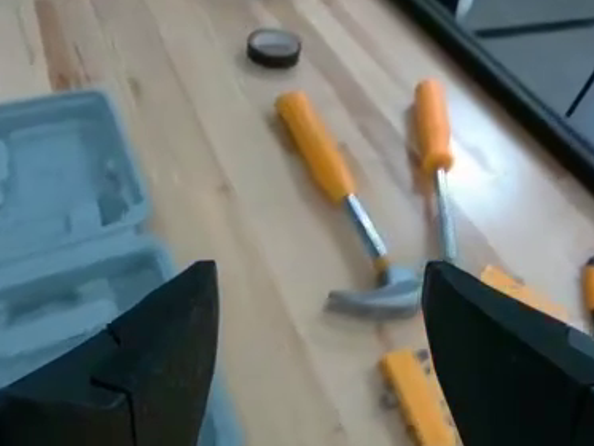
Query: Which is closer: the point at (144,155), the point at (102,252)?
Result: The point at (102,252).
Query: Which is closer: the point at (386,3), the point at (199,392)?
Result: The point at (199,392).
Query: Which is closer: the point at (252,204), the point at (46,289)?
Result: The point at (46,289).
